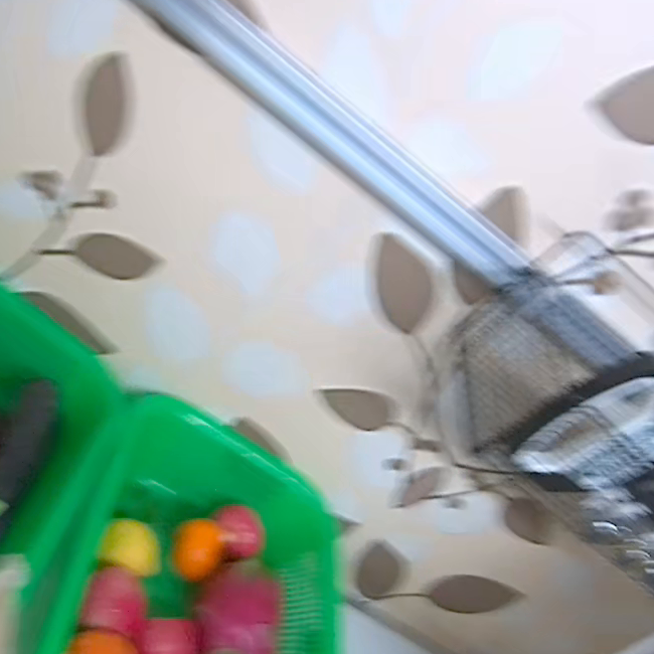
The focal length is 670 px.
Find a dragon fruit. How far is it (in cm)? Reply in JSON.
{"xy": [236, 610], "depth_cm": 60.9}
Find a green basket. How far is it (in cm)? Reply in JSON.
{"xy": [183, 467], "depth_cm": 73.3}
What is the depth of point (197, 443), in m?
0.72
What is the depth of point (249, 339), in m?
0.67
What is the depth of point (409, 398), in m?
0.69
